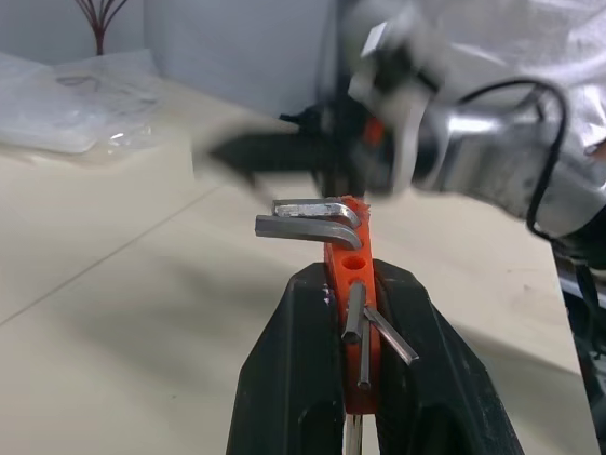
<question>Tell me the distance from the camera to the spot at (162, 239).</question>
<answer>15.0 inches</answer>
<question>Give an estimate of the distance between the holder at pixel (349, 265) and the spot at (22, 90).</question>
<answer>19.5 inches</answer>
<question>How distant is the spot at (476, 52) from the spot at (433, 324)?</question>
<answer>27.3 inches</answer>
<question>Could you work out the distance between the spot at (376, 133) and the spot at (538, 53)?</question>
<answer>21.7 inches</answer>
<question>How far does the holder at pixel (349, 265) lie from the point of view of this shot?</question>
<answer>3.4 inches</answer>
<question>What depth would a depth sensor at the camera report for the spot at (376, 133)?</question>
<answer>9.0 inches</answer>
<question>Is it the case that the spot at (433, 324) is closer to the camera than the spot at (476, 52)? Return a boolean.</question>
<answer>True</answer>
